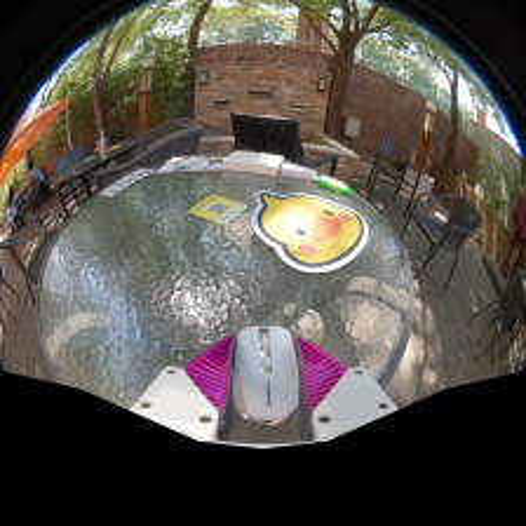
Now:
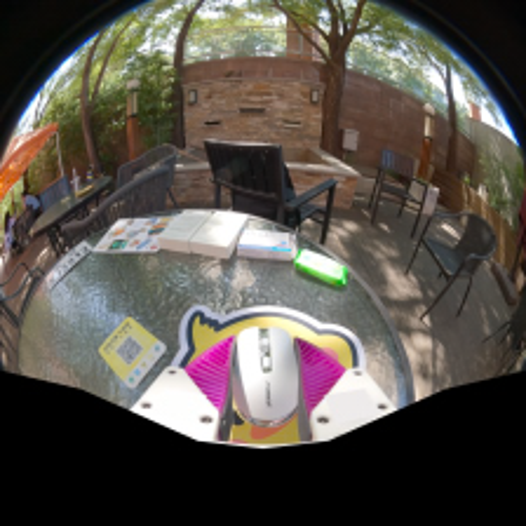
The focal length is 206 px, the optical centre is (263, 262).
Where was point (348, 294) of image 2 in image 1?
[351, 198]
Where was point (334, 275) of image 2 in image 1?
[342, 188]
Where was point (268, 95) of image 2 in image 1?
[277, 80]
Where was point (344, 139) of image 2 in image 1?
[346, 126]
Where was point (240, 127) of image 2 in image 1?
[248, 108]
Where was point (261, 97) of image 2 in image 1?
[270, 82]
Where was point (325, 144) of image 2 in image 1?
[327, 129]
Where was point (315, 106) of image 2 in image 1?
[321, 94]
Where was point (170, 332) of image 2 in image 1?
[248, 199]
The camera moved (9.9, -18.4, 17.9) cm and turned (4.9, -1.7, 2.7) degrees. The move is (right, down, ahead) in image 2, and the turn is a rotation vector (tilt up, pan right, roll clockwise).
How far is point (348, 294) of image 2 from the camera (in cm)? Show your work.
In image 1: (351, 198)
Lens distortion: too large to triangulate
Depth by eye ≈ 30.1 cm
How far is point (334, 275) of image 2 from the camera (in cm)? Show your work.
In image 1: (342, 188)
Lens distortion: too large to triangulate
Depth by eye ≈ 31.4 cm
